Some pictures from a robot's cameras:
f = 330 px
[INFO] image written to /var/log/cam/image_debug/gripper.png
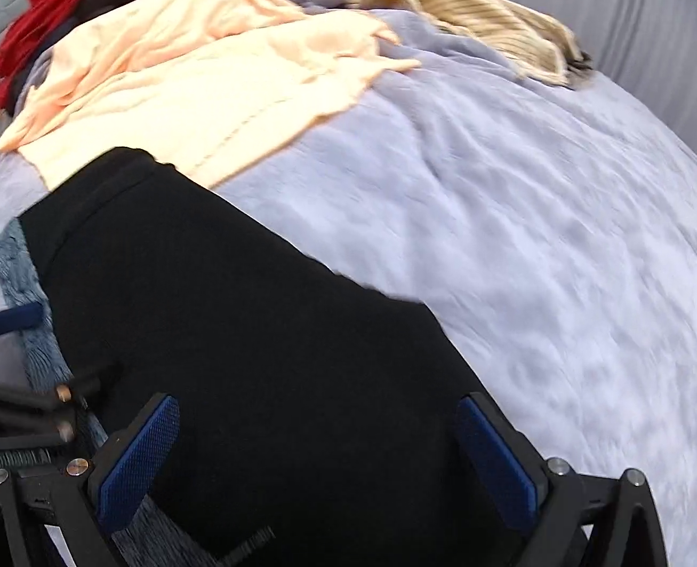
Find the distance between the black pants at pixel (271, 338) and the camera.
approx. 150 millimeters
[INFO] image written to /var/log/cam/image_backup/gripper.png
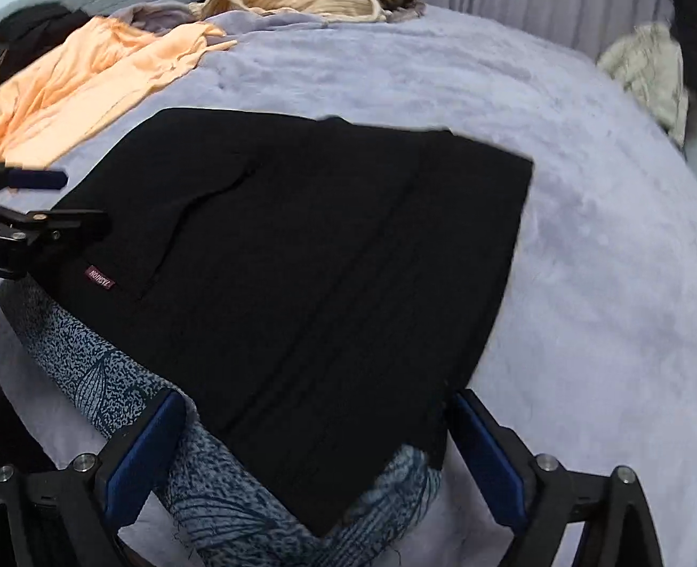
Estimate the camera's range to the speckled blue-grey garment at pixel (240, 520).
approx. 76 millimeters
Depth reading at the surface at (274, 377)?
approx. 108 millimeters
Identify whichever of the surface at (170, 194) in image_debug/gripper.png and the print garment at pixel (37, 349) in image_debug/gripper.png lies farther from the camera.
the surface at (170, 194) in image_debug/gripper.png
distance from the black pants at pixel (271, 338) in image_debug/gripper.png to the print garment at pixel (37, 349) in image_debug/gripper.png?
approx. 154 millimeters
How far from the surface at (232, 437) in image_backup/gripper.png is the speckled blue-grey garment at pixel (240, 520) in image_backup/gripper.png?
approx. 29 millimeters
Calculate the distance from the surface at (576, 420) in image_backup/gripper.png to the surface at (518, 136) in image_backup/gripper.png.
approx. 270 millimeters
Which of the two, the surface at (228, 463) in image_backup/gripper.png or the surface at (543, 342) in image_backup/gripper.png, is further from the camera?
the surface at (543, 342) in image_backup/gripper.png
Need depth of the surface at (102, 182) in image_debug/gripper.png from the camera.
approx. 200 millimeters
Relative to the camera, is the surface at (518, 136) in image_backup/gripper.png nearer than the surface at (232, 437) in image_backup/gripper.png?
no
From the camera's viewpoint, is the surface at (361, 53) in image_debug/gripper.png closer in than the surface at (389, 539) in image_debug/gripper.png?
no
